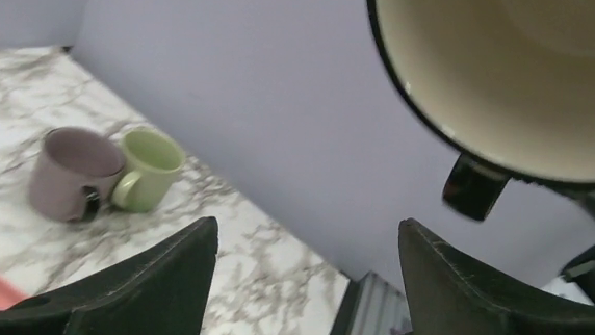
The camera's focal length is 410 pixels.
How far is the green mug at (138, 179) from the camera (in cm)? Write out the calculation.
Actual span ~ 11.8 cm
Endpoints: (124, 208), (161, 134)
Apparent span = sqrt((161 - 124)**2 + (208 - 134)**2) = 83 px
Depth = focal length * actual span / apparent span = 410 * 11.8 / 83 = 58.3 cm
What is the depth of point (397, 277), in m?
0.801
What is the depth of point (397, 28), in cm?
11.2
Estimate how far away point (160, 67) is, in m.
0.779
